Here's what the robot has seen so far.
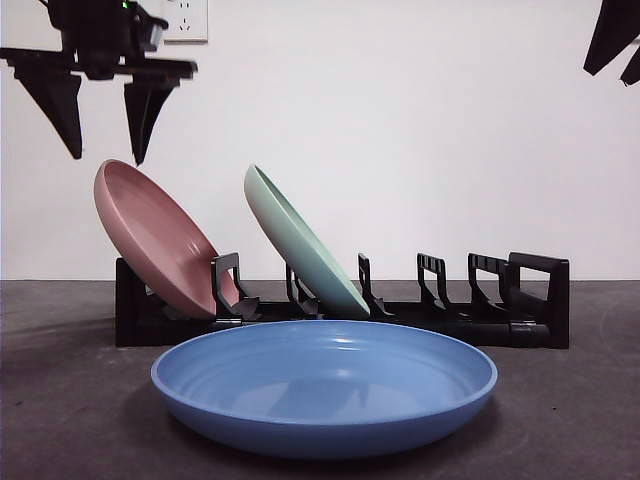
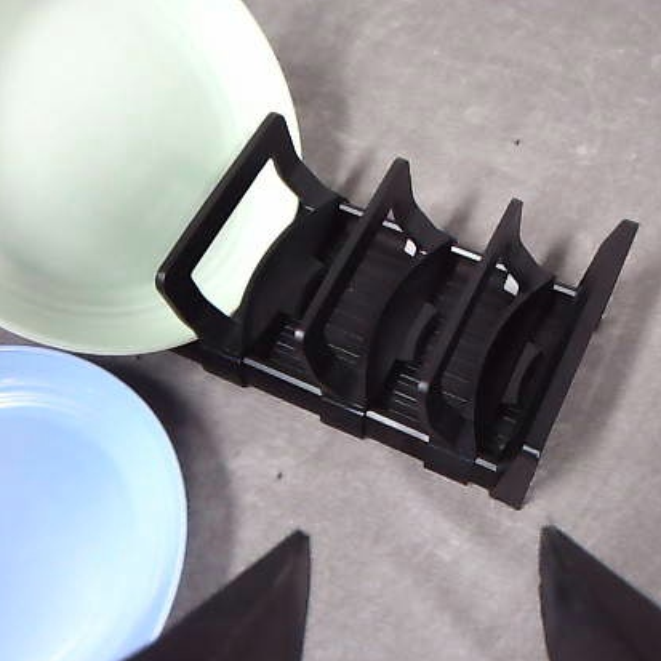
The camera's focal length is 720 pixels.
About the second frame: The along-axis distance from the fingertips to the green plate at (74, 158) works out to 247 millimeters.
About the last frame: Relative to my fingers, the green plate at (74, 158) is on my left.
